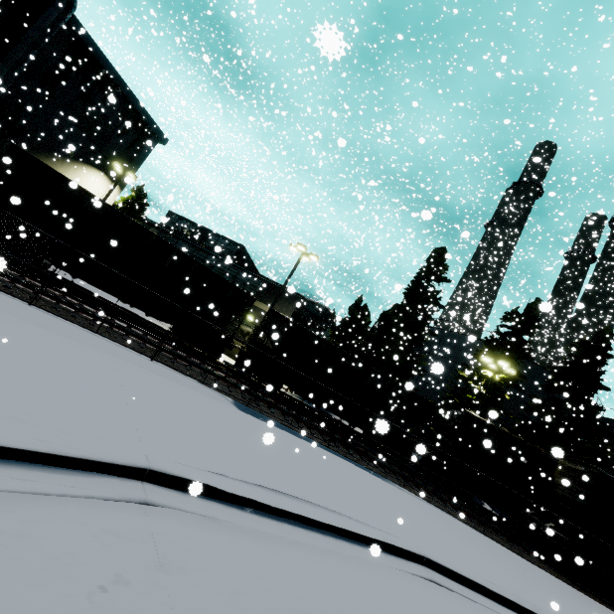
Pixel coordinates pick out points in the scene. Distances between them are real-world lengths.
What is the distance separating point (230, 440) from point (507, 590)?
7.95 metres

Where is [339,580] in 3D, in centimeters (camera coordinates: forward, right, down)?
(494, 51, 424)

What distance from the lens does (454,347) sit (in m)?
32.7

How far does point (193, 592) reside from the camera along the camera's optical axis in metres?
3.32

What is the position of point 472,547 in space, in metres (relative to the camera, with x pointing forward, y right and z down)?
(10.13, 5.28, 7.67)

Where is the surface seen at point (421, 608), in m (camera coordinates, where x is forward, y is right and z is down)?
(5.49, 1.98, 5.19)

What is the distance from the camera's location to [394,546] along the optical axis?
6.92 m

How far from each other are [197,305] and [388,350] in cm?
2017

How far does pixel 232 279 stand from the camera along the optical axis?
29881 mm

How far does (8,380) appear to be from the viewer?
4723 mm

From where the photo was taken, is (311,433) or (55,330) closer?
(55,330)

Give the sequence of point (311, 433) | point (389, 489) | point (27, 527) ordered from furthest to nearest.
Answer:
point (311, 433)
point (389, 489)
point (27, 527)

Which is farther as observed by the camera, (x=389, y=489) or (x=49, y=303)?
(x=389, y=489)

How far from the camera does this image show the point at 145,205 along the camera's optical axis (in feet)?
99.9

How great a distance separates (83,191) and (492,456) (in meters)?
25.8

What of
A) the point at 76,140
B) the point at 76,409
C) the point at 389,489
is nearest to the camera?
the point at 76,409

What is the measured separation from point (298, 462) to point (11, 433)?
6584mm

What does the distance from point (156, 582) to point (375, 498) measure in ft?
25.6

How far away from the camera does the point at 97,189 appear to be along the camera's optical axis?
30.1 metres

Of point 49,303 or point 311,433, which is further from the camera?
point 311,433

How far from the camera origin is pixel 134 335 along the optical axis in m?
12.3

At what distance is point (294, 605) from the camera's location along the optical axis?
3928 mm

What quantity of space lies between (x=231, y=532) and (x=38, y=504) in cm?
248
